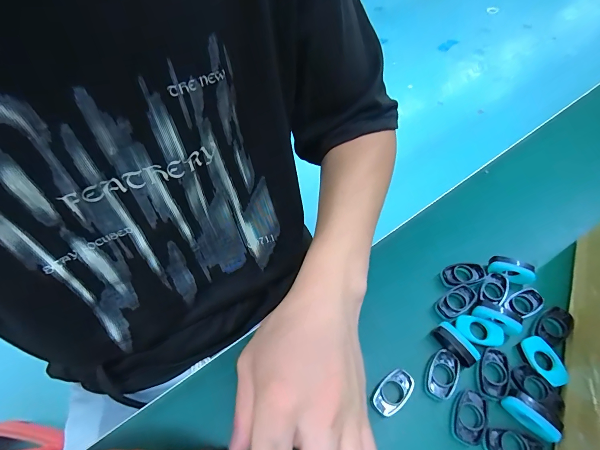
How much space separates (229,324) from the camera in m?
0.343

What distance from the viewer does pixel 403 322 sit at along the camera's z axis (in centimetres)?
27.1

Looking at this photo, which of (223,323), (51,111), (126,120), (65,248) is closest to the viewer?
(51,111)

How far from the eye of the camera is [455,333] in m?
0.226

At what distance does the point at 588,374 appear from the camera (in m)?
0.196

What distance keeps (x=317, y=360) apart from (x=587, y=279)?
22.0 cm

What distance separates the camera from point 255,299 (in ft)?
1.135

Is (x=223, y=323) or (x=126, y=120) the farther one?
(x=223, y=323)

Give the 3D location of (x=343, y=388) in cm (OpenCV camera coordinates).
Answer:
(2.5, 9.3, 17.7)

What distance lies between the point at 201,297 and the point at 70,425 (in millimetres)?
262

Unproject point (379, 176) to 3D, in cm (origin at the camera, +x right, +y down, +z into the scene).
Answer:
(7.5, -4.5, 29.3)

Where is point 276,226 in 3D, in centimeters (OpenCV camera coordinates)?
(-2.4, 0.2, 31.6)

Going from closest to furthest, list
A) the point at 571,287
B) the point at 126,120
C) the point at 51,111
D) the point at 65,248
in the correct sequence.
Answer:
the point at 51,111 → the point at 126,120 → the point at 65,248 → the point at 571,287

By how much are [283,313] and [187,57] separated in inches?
6.70

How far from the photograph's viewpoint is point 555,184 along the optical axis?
118.6cm

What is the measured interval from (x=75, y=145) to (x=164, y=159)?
2.00 inches

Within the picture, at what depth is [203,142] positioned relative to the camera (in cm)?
23.1

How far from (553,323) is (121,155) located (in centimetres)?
33.4

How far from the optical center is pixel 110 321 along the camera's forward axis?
0.267 metres

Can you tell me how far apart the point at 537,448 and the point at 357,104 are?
0.281 meters

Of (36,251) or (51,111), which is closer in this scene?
(51,111)

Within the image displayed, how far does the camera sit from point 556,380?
0.698 ft

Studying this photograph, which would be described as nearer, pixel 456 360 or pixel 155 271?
pixel 456 360
